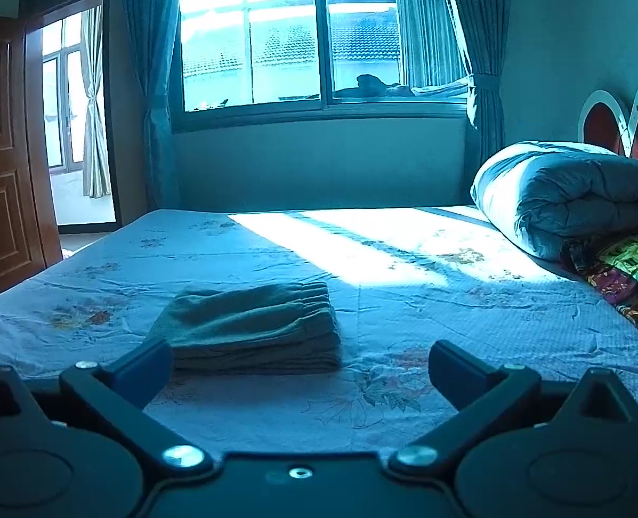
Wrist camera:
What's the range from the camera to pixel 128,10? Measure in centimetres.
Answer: 162.9 centimetres
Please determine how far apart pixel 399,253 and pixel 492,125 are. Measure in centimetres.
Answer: 118.9 centimetres
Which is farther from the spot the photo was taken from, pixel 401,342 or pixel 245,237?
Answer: pixel 245,237
